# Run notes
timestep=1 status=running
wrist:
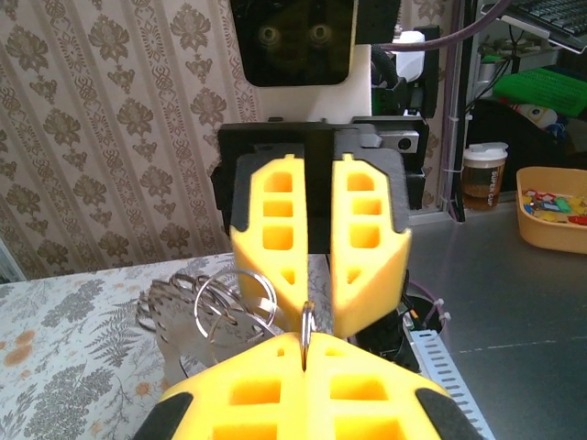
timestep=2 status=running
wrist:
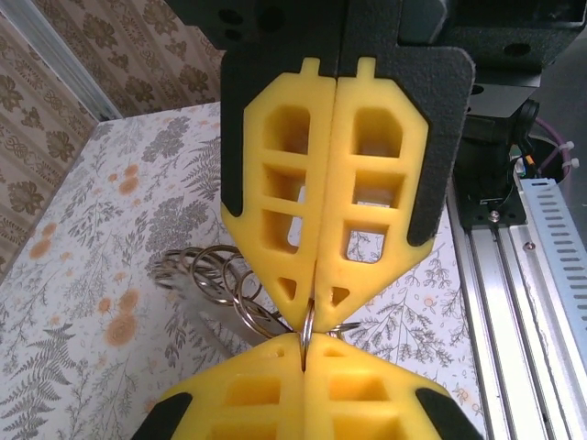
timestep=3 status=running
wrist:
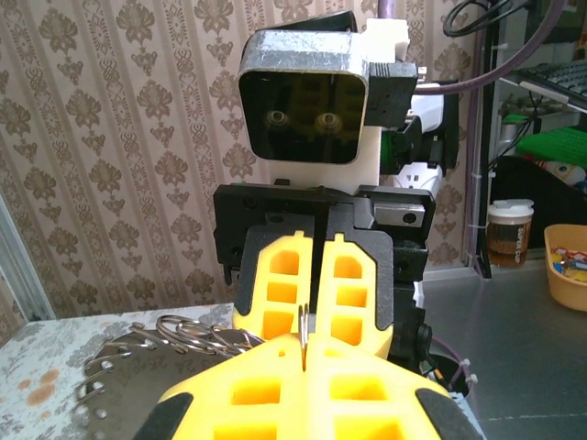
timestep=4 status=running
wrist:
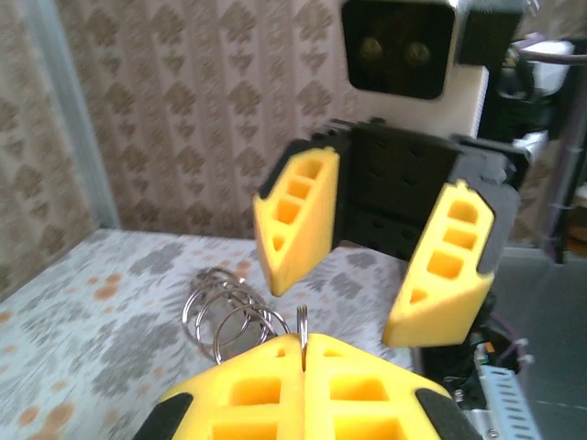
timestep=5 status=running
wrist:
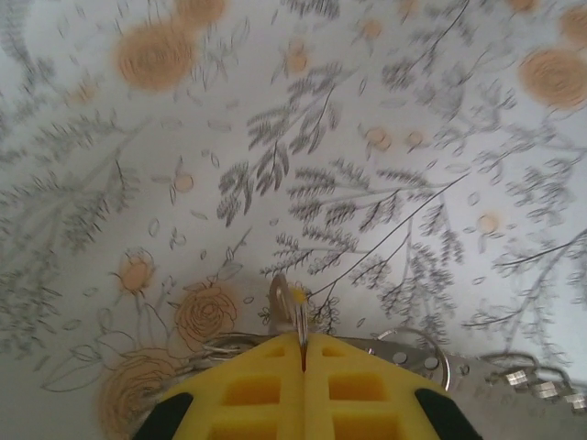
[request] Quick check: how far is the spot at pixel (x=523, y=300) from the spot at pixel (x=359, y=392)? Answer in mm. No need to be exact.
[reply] roughly 127 millimetres
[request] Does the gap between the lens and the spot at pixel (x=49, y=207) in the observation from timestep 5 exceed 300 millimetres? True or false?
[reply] false
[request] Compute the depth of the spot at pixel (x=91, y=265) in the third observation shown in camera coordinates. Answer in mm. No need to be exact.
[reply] roughly 817 millimetres
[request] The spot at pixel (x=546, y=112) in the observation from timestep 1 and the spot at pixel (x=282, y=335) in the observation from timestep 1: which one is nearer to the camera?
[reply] the spot at pixel (x=282, y=335) in the observation from timestep 1
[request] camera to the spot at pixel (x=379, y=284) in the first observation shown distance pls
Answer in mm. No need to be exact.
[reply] roughly 111 millimetres
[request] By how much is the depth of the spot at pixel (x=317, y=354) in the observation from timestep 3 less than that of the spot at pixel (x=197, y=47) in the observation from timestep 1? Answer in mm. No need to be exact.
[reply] 544 millimetres
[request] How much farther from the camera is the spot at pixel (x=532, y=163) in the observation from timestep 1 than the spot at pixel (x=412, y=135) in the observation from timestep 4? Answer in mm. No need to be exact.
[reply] 760 millimetres
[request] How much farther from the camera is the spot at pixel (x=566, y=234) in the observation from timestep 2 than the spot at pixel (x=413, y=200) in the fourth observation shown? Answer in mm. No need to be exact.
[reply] 232 millimetres
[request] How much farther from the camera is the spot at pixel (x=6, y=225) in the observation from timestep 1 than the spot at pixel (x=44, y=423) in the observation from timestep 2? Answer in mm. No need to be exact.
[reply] 342 millimetres
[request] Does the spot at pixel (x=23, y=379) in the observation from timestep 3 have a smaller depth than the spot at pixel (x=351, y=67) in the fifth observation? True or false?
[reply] false
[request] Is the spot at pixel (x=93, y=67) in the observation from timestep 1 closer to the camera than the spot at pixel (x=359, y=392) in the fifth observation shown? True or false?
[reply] false
